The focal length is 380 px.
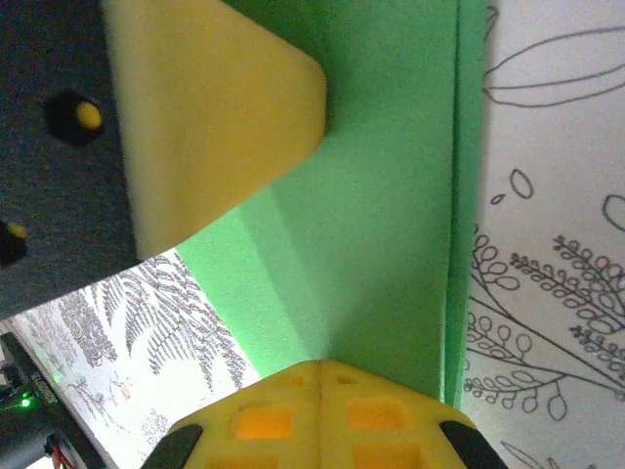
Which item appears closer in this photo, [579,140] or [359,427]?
[579,140]

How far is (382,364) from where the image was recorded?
82 mm

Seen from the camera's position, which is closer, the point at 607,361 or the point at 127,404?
the point at 607,361

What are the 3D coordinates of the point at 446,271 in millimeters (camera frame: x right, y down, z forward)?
(23, 6, 66)

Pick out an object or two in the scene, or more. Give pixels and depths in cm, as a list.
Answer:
- green paper (390, 215): 7.0 cm

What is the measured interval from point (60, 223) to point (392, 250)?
0.052 meters

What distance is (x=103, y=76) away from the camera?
1.51 inches

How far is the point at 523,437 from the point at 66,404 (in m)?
0.360

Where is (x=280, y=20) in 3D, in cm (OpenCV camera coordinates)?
(-0.6, -4.0, 7.0)

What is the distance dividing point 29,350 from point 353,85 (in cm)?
41.2

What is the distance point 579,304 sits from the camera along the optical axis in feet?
0.181

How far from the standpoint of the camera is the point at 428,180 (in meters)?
0.063

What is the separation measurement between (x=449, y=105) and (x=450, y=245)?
23mm

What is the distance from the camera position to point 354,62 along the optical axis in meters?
0.064

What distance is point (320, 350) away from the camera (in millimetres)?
92

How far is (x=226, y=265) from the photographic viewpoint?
10.6cm

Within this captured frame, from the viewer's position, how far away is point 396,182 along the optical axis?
0.067 m

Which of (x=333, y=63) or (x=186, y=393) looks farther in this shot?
(x=186, y=393)
